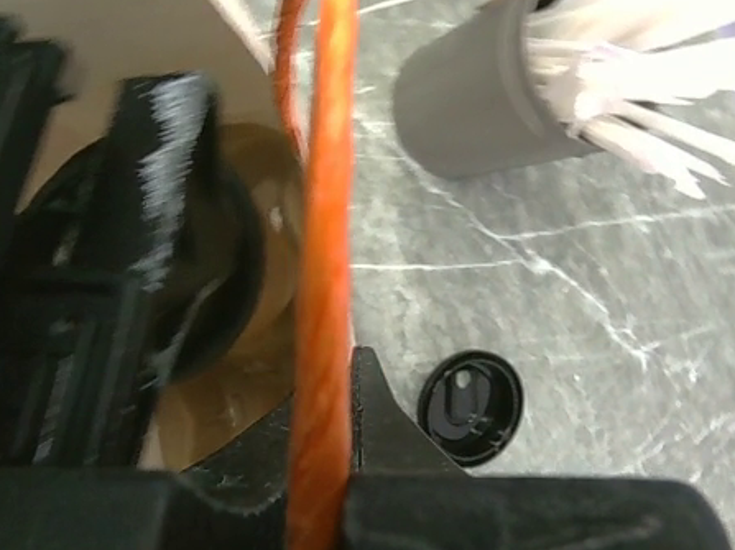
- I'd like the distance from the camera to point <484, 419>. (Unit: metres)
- around 0.507 m
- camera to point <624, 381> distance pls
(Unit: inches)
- around 22.5 in
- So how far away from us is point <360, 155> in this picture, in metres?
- around 0.467 m
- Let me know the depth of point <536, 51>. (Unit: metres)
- around 0.337 m
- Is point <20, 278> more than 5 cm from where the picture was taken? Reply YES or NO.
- YES
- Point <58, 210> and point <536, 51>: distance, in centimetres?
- around 27.2 cm
